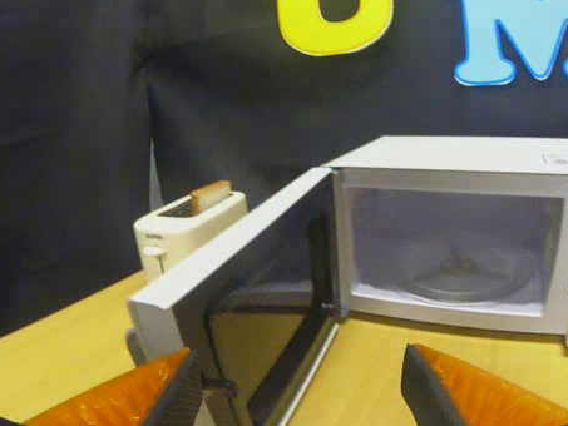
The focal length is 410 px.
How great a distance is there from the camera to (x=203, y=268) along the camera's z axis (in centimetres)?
22.8

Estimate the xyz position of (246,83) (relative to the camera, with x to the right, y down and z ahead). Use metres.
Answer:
(-0.089, -0.343, 0.906)

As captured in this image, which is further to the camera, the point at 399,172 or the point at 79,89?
the point at 79,89

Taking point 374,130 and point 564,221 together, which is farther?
point 374,130

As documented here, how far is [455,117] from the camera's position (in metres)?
0.681

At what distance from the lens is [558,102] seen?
560mm

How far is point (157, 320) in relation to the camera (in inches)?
7.56

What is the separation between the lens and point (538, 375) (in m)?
0.353

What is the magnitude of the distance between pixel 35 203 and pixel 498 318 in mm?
943

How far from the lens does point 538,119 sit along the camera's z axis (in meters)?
0.593

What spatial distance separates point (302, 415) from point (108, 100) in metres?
0.946

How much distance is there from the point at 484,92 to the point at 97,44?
91.8 cm

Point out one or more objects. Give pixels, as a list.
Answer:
- microwave [490,234]

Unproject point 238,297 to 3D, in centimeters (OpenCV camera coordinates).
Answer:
(-2.9, 6.1, 25.3)

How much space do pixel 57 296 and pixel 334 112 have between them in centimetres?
82.6

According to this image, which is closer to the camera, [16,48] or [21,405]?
[21,405]

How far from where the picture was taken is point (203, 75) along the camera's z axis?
3.156ft

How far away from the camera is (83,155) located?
931 mm
